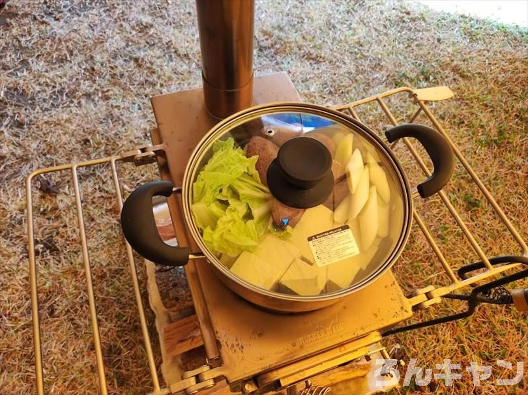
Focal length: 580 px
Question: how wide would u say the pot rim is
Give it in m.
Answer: The width of the pot rim is 0.23 m.

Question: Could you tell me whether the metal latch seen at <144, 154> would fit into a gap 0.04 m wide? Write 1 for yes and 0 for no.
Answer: 1

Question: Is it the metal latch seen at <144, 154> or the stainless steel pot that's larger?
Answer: In the comparison of the metal latch seen at <144, 154> and the stainless steel pot, the larger is the stainless steel pot.

